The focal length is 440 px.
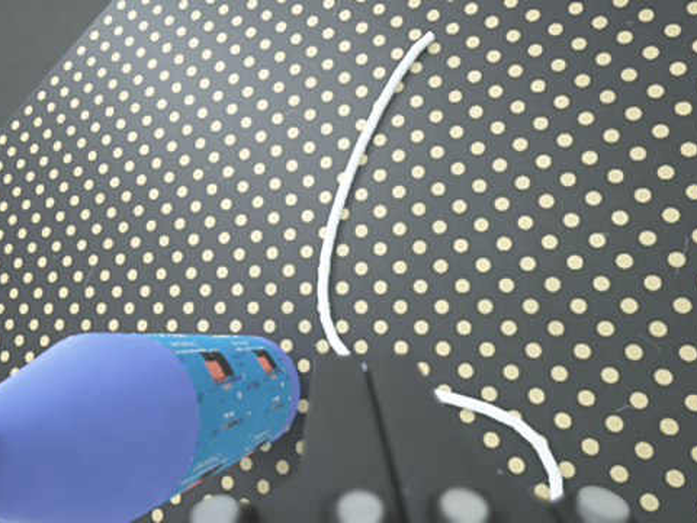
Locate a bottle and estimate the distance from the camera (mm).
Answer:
[84, 432], 123 mm

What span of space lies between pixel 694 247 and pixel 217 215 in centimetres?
28.0

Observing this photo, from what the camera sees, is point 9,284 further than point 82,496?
Yes

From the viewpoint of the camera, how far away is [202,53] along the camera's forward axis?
1.072ft

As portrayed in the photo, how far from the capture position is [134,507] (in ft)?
0.448

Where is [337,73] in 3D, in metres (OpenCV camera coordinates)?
(-0.008, -0.128, 0.298)

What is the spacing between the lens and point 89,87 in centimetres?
34.7

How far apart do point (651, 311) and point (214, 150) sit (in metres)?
0.285

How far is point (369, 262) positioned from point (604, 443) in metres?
0.155

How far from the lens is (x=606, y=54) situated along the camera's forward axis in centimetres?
26.0

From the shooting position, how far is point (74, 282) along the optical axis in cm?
31.8

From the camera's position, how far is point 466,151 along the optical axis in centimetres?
26.8

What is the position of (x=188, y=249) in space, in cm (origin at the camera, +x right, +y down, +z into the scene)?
(-11.2, -0.9, 30.1)

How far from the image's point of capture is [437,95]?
0.279 metres

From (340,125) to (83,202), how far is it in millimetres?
207

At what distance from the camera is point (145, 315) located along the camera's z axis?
0.981ft
